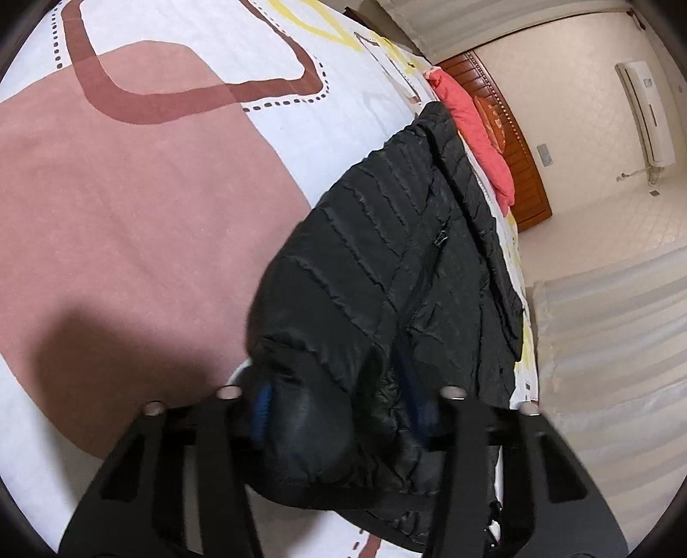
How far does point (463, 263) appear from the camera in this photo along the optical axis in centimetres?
29.5

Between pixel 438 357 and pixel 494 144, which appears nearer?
pixel 438 357

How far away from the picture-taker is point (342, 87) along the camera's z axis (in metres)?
0.247

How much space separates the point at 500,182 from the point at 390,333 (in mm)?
1415

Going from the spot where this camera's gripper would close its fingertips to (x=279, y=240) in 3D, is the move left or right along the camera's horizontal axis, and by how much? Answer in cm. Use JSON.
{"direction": "left", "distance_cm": 3.4}

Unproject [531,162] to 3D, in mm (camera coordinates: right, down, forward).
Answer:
(1341, -843, 1399)

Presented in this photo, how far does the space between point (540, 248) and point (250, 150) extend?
6.140 ft

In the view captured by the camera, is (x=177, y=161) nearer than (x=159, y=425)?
No

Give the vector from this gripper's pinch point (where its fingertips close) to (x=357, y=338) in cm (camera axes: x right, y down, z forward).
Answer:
(0.7, -0.5, 0.1)

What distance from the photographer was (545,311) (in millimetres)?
1004

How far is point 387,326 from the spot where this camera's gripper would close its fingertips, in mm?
34

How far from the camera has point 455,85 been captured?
41.67 inches

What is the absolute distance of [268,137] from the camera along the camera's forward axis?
147 mm

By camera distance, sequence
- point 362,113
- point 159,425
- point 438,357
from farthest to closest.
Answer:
point 362,113
point 438,357
point 159,425

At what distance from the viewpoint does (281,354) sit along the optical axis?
0.103m

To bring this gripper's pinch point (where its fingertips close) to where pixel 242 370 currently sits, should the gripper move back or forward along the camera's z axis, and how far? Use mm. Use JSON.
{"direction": "back", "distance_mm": 28}

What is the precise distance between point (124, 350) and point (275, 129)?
0.156 meters

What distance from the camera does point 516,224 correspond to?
1.661 metres

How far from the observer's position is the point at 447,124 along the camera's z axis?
0.360m

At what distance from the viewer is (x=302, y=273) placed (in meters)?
0.126

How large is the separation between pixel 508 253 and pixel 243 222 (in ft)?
3.697

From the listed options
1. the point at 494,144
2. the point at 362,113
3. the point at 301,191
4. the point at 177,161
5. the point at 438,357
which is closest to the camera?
the point at 177,161

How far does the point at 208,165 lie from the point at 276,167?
4.6 cm

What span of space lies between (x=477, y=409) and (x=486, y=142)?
151.1cm

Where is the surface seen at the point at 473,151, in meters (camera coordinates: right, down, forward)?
(0.665, -0.660, 1.118)

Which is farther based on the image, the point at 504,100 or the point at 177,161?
the point at 504,100

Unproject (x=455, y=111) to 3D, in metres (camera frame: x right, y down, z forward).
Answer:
(0.566, -0.857, 1.054)
